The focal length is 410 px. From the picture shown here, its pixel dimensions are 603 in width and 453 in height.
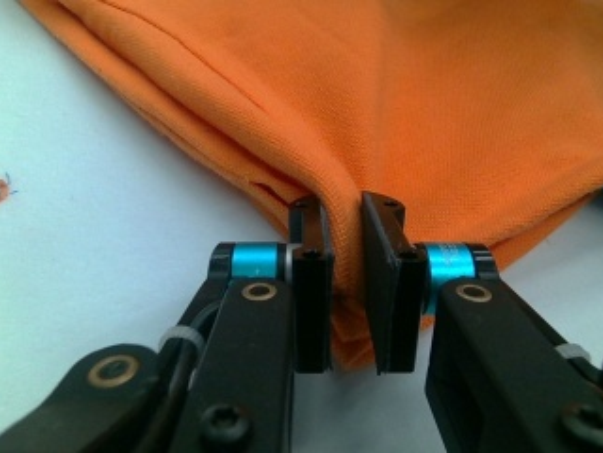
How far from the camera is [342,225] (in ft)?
0.328

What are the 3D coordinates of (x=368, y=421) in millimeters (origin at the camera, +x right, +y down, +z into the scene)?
(15, 45, 93)

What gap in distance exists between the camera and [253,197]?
11.4 cm

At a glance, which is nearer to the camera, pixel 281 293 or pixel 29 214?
pixel 281 293

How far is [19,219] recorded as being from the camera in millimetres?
114

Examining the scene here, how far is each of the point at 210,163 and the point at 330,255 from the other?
5.7 cm

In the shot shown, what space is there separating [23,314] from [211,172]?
60 millimetres

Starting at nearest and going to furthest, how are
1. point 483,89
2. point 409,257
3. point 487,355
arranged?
point 487,355, point 409,257, point 483,89

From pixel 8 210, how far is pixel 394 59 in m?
0.144

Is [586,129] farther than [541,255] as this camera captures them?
Yes

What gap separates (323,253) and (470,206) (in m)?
0.064

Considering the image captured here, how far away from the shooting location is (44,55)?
16.2 centimetres

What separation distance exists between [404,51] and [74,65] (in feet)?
0.434

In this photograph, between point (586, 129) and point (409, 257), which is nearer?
point (409, 257)

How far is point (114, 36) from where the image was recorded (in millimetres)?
149

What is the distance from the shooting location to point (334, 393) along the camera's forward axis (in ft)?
0.310

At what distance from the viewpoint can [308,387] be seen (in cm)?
9.3

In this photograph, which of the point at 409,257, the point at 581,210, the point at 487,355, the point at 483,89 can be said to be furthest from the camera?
the point at 483,89

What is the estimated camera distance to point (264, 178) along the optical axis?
0.111 metres

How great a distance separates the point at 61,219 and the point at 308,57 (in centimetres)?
9.8

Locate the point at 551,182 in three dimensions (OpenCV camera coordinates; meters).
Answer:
(0.081, -0.014, 0.131)

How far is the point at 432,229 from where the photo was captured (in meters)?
0.116

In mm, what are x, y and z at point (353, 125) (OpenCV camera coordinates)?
(17, -32, 130)
